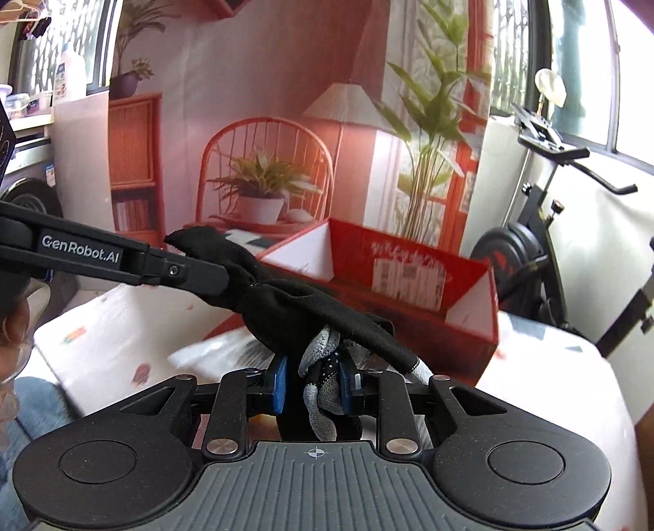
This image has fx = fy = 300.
### If I'm looking through this camera, how far away is the point at column 143, row 300? Reply in plain English.
The photo places the point at column 143, row 300 at a depth of 500 mm.

### How far apart are the point at column 143, row 300 and the point at column 500, row 149 in real space, point to point? Reply in plain English.
The estimated distance from the point at column 500, row 149 to the point at column 143, row 300 is 1538 mm.

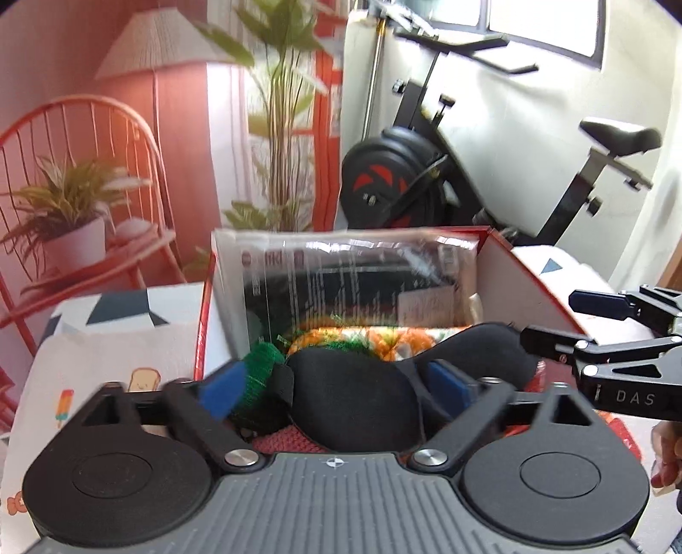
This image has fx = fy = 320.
### If I'm looking through this camera, how far away is the point at column 398, row 211? Reply in plain English.
The photo places the point at column 398, row 211 at a depth of 1106 mm.

### How far apart are the point at column 461, row 145 and the point at column 341, row 458 in real space, point to point? Reply in plain English.
The estimated distance from the point at column 341, row 458 to the point at column 461, row 145 is 1301 mm.

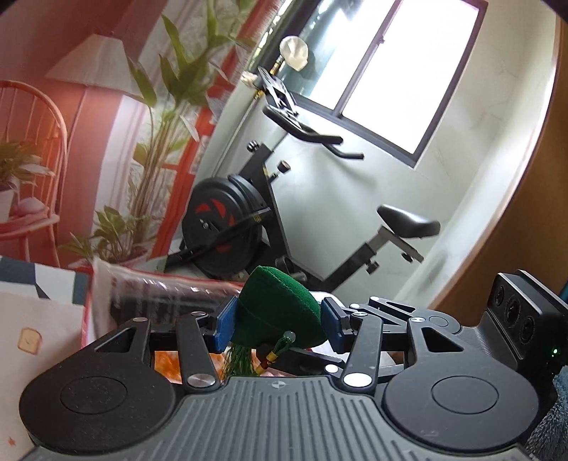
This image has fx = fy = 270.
### If I'm looking through this camera, how far away is the point at column 372, row 119? Reply in plain English.
The photo places the point at column 372, row 119 at a depth of 1250 mm.

### How far apart are the point at column 343, row 29 and the point at column 473, row 117 in real space, point to point? Reply in plain English.
The estimated distance from the point at column 473, row 117 to the point at column 343, row 29 is 952 mm.

